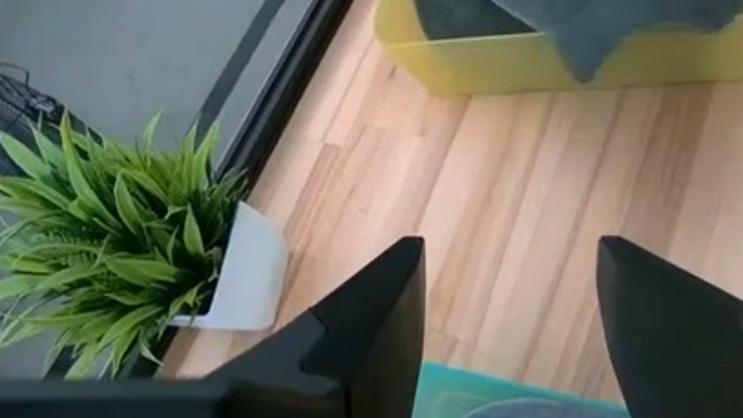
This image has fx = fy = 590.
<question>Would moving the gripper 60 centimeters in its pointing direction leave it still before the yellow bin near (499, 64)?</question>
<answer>No.</answer>
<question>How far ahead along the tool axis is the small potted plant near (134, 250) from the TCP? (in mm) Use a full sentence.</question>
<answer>Measured along the approach axis, the fingertips are short of the small potted plant near (134, 250) by 145 millimeters.</answer>
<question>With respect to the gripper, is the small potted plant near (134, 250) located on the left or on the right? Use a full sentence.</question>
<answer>In the photo, the small potted plant near (134, 250) is found to the left of the gripper.</answer>
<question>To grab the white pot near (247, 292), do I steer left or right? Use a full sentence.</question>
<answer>The white pot near (247, 292) lies to the gripper's left.</answer>
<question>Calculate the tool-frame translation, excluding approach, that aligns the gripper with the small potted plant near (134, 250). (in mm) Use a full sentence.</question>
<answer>Aligning the claw with the small potted plant near (134, 250) in the tool frame takes 162 millimeters left and 75 millimeters down.</answer>
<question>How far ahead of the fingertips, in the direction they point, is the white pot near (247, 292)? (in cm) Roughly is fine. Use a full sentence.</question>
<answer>Moving straight along its axis, the tool tip reaches the level of the white pot near (247, 292) after 19 centimeters.</answer>
